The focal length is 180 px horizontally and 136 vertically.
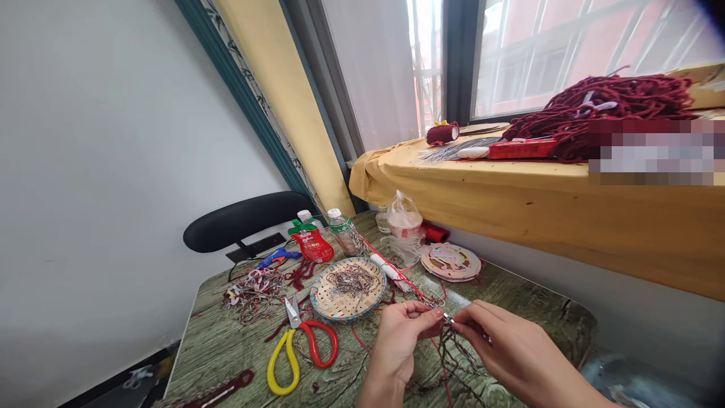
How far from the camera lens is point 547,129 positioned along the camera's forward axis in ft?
1.106

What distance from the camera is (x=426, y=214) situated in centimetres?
48.3

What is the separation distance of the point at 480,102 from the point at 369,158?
75.4 cm

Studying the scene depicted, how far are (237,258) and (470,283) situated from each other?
1013 millimetres

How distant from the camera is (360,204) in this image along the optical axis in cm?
80.5

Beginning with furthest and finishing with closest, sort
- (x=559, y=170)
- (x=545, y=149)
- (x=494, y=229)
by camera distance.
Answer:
(x=494, y=229)
(x=545, y=149)
(x=559, y=170)

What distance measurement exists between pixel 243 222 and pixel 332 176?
49.0 centimetres

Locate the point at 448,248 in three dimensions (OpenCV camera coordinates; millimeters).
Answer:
(232, 160, 483)

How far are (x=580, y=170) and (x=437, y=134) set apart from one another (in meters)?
0.415

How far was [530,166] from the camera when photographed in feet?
0.959

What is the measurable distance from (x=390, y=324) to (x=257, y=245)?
2.993 feet

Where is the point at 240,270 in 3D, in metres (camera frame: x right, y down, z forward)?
(-0.414, 0.295, 0.605)

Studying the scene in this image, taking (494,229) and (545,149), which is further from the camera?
(494,229)

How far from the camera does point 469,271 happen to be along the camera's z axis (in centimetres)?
40.8

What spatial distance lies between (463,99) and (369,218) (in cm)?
82.7

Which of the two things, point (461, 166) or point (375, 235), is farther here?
point (375, 235)

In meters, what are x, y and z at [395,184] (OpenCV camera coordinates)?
(0.093, -0.074, 0.498)

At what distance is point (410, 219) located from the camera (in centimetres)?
45.5

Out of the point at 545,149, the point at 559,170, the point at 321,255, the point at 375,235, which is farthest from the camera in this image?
the point at 375,235

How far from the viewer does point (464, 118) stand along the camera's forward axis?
2.802 feet

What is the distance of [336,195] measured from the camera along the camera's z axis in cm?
69.9

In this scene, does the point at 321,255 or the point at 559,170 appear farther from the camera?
the point at 321,255

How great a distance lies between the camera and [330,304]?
40.8 centimetres
